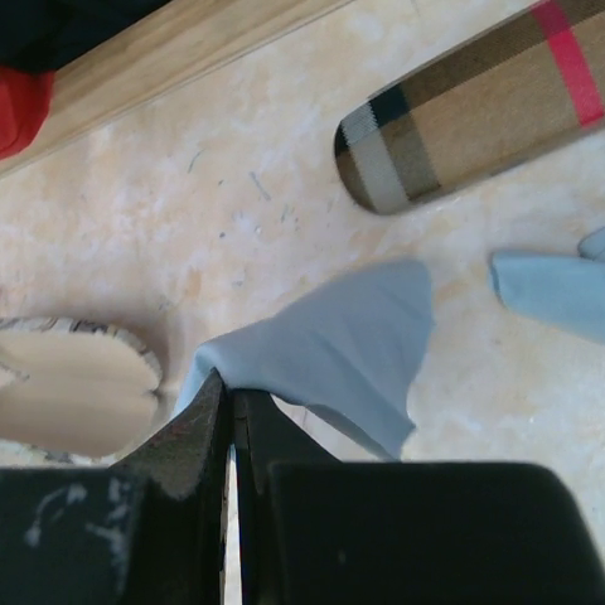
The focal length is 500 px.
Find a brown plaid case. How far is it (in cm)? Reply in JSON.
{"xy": [489, 106], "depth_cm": 21.7}
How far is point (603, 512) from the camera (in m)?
0.215
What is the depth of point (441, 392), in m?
0.250
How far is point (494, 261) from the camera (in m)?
0.233
